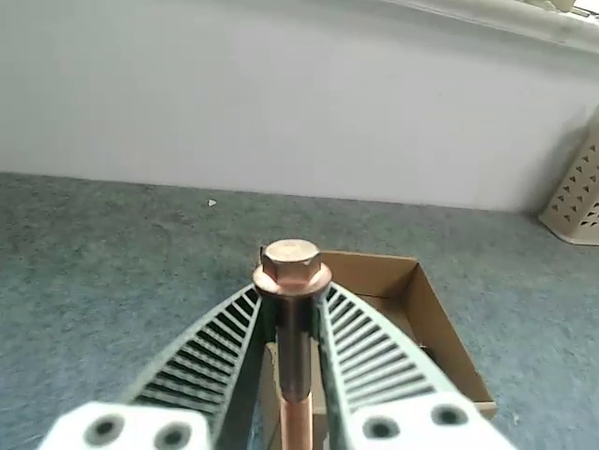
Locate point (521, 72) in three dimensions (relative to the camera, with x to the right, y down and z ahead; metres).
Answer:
(0.255, -0.175, 0.488)

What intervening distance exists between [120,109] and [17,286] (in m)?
0.19

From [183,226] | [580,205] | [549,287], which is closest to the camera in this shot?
[183,226]

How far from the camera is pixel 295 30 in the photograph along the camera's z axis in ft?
1.35

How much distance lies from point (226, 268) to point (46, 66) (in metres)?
0.25

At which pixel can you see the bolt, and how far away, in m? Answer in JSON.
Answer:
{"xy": [291, 281], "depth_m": 0.115}

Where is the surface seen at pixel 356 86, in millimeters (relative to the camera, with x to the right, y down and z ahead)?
(61, -150, 459)

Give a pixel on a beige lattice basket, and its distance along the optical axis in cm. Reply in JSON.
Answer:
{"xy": [576, 187], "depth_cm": 55.3}

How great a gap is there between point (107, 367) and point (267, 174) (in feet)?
0.92

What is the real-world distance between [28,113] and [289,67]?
25.9cm

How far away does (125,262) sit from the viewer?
0.38 meters

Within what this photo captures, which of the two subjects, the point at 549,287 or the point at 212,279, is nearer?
the point at 212,279

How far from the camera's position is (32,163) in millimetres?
441

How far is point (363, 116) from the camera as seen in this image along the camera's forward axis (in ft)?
1.58

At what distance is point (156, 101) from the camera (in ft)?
1.40

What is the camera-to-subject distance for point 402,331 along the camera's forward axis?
0.38m

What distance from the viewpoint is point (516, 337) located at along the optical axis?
409 mm

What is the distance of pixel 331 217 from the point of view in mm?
508

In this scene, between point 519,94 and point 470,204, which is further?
point 470,204
